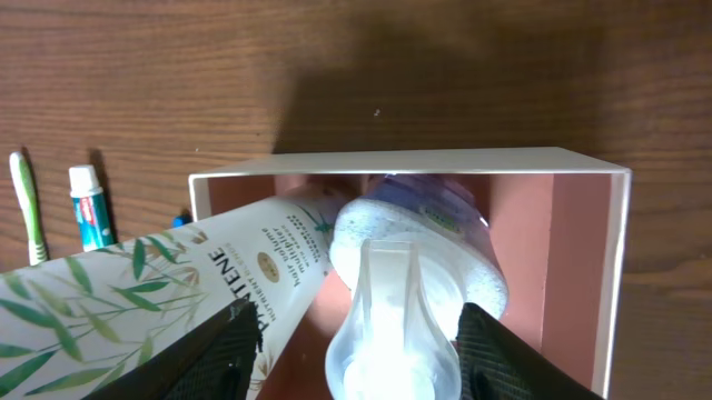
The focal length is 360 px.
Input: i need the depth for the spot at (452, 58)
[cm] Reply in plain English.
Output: In camera coordinates, the spot at (452, 58) has a depth of 22.2 cm.
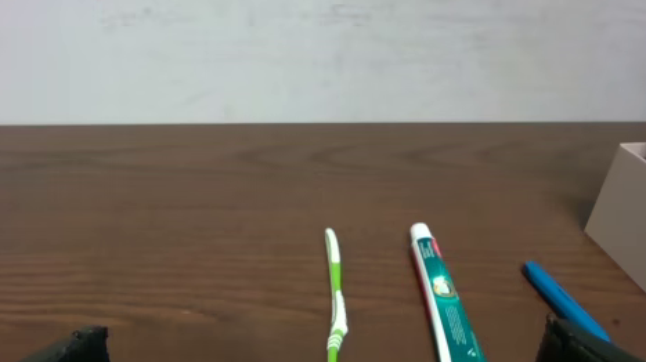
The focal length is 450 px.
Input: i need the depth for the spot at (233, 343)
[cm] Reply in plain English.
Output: In camera coordinates, the spot at (233, 343) has a depth of 29.8 cm.
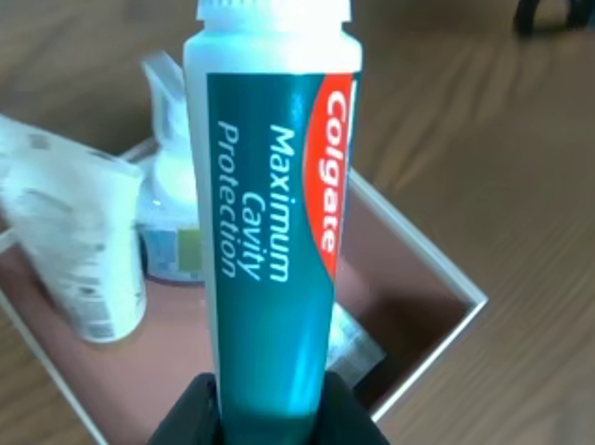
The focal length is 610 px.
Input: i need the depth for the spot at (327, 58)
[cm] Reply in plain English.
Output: In camera coordinates, the spot at (327, 58) has a depth of 6.2 cm.
